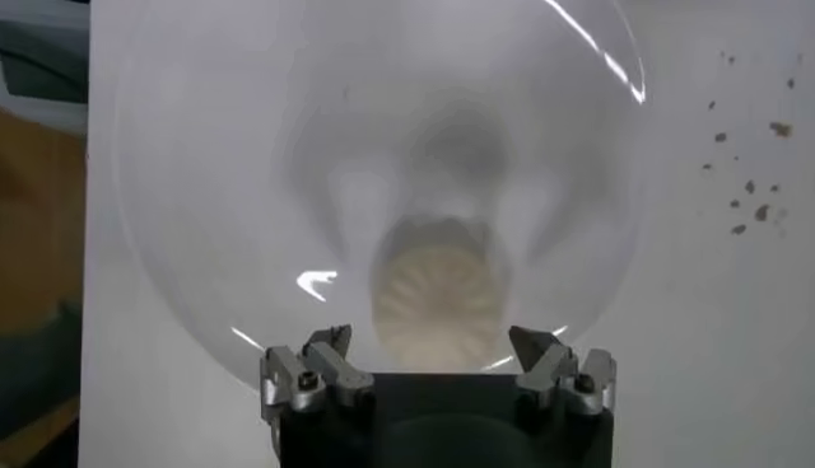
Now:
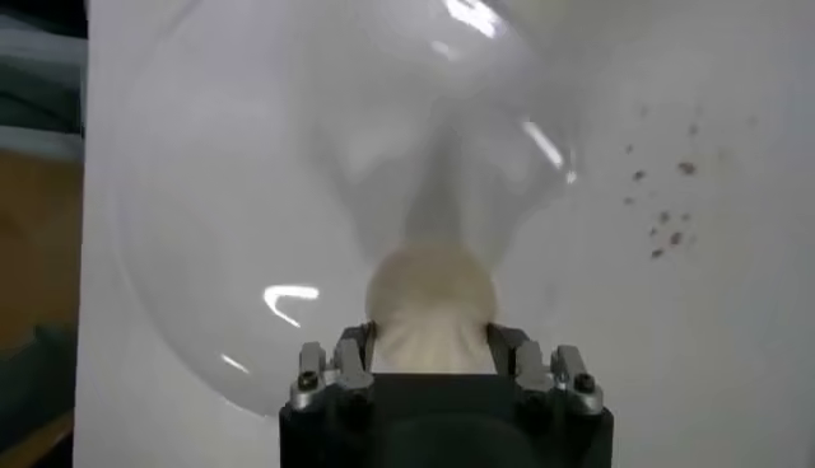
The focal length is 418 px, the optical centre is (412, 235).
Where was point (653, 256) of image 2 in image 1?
[734, 233]
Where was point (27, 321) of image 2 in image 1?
[48, 296]
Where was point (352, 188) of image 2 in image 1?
[387, 145]
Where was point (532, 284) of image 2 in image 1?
[592, 261]
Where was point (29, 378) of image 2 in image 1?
[47, 353]
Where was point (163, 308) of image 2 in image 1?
[172, 278]
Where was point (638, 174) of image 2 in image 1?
[720, 137]
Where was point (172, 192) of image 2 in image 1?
[182, 146]
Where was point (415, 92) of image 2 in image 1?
[464, 32]
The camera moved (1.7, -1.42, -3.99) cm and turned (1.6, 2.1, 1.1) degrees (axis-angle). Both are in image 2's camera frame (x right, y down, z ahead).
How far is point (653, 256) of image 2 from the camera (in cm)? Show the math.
In image 1: (734, 233)
Lens distortion: small
Corrected for the turn = (734, 233) rotated by (-1.6, -2.1, -1.1) degrees = (710, 239)
Parallax in x = 710 - 653 = 57 px
Pixels from centre = 710 - 412 = 298 px
Depth = (focal length · move right - pixels from centre · move ahead) / parallax = (418 · 1.7 - 298 · (-3.99)) / 57 = (710.6 - (-1189.02)) / 57 = 1899.62 / 57 = 33.3 cm
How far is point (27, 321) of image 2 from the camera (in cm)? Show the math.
In image 1: (48, 296)
Lens distortion: small
Corrected for the turn = (48, 296) rotated by (-1.6, -2.1, -1.1) degrees = (20, 318)
Parallax in x = 20 - 27 = -7 px, too small to triangulate
Estimated depth ≈ 104.0 cm
